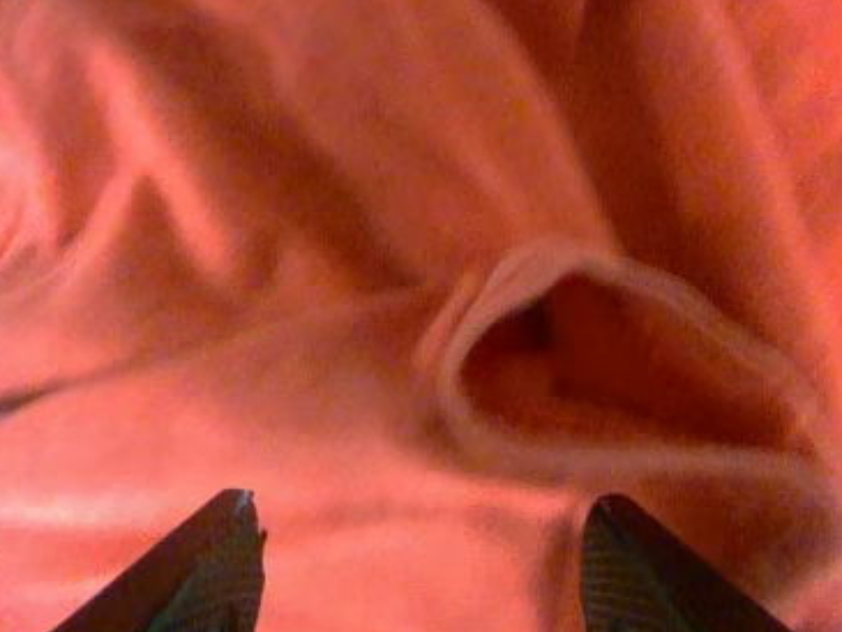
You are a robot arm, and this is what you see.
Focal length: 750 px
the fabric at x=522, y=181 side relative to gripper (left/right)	Right.
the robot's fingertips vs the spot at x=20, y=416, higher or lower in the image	Lower.
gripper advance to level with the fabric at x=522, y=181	4.5 cm.
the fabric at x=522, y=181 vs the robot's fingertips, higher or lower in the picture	Higher.
